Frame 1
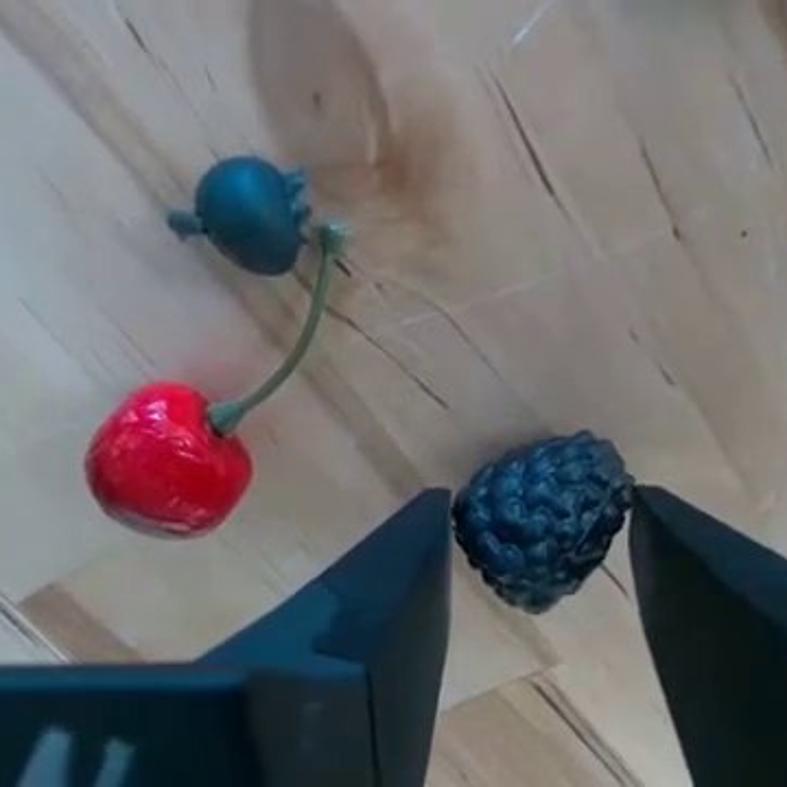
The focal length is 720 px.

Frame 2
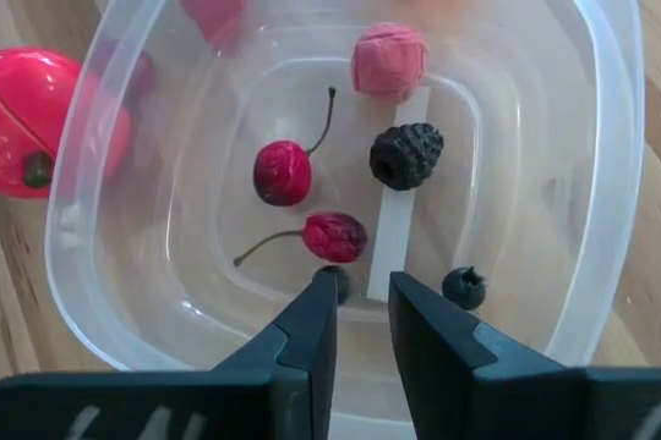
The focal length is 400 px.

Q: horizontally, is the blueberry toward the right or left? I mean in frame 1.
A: Left.
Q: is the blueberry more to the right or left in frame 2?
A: Right.
